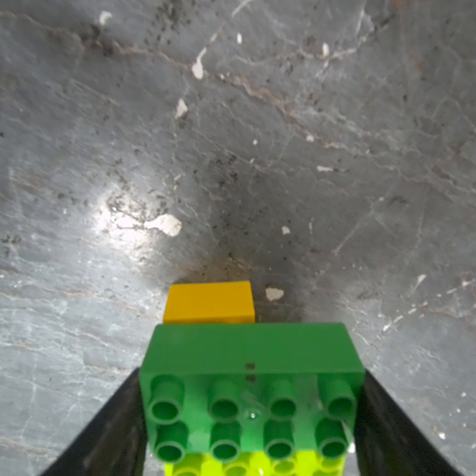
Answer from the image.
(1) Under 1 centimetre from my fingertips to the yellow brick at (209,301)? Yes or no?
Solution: no
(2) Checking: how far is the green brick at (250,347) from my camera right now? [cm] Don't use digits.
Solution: ten centimetres
